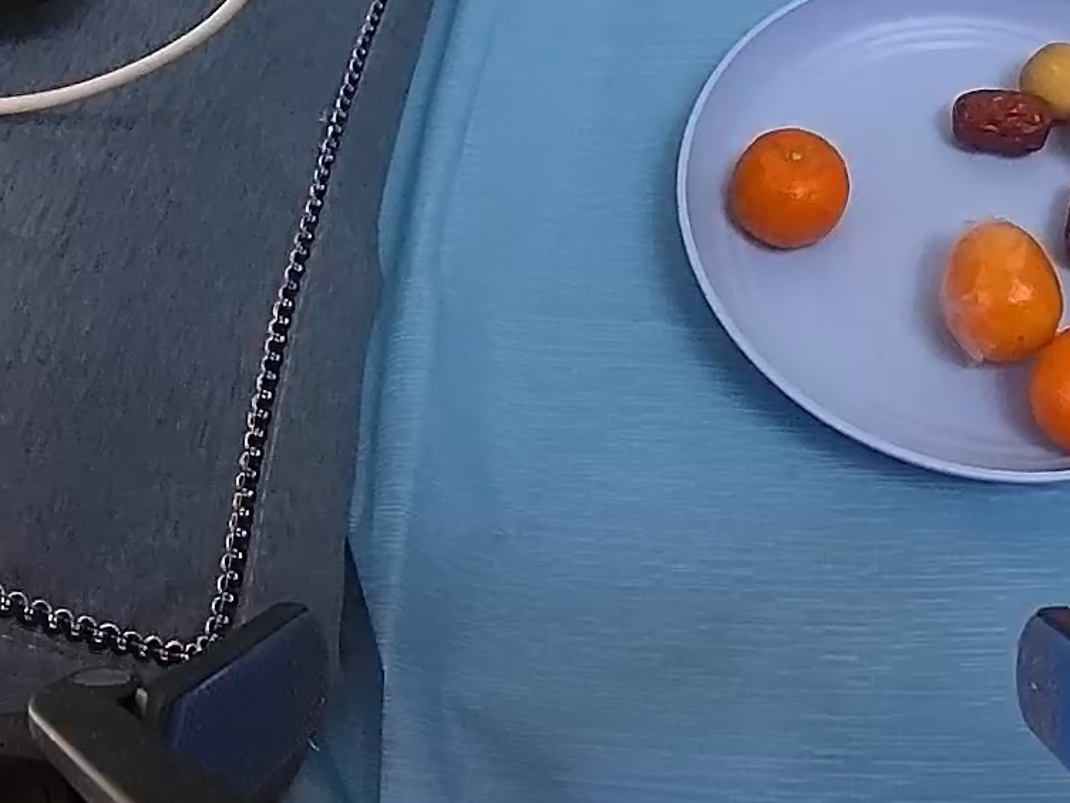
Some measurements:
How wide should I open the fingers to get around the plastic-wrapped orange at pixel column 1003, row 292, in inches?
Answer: 1.4 inches
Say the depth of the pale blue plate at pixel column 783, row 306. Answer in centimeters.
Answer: 32.3 centimeters
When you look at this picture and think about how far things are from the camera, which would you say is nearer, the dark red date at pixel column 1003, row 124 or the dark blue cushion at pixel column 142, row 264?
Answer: the dark blue cushion
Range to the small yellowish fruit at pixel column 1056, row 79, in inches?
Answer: 13.3 inches
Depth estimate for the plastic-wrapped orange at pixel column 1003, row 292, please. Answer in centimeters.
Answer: 29.1 centimeters
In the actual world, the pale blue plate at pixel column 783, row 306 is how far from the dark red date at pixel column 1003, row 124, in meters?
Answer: 0.099 meters
